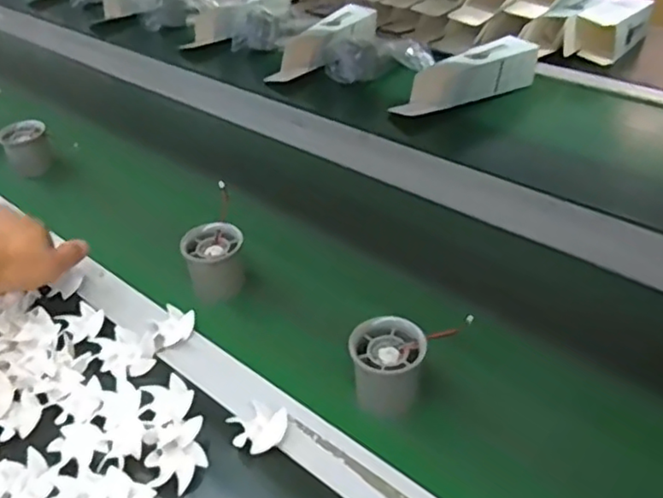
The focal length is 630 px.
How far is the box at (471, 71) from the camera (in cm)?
90.3
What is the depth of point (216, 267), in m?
0.59
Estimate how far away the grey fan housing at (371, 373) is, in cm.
48.8
